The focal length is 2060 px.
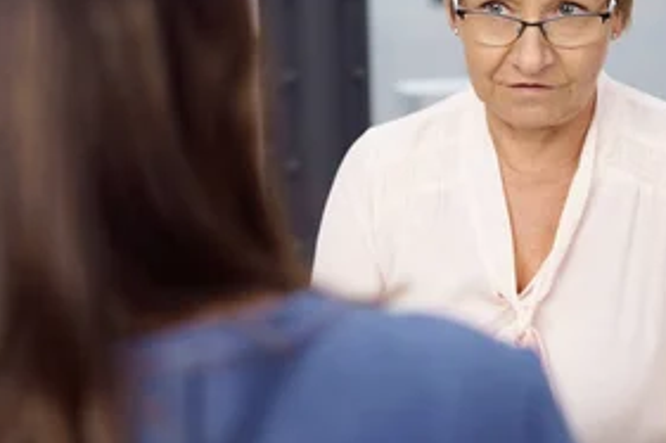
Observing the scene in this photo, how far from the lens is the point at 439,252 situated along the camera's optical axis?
7.33 feet

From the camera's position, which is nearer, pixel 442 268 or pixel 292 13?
pixel 442 268

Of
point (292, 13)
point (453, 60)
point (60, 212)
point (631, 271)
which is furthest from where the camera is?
point (453, 60)

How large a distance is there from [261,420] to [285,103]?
2922 millimetres

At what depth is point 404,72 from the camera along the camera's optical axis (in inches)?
333

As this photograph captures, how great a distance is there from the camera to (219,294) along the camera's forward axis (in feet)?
3.04

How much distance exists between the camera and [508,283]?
7.18ft

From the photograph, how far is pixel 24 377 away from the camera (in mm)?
872

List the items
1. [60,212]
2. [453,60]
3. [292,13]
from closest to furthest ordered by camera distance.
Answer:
[60,212] < [292,13] < [453,60]

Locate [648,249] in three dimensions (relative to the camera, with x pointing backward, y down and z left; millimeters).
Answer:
(-2167, 30, -331)

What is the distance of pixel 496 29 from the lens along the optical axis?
224cm

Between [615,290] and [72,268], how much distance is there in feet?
4.46

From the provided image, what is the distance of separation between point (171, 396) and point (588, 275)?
4.32 feet

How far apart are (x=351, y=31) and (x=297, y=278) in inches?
112

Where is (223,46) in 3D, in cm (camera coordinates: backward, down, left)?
(-93, -8, 5)

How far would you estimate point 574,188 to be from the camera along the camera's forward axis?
86.3 inches

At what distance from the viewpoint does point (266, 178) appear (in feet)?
3.19

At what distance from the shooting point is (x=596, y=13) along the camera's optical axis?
7.30 feet

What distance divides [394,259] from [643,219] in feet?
0.91

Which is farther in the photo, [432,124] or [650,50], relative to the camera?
[650,50]

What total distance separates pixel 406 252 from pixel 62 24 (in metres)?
1.39

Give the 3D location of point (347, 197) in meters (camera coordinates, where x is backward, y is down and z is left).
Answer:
(-2.29, -0.03, -0.02)
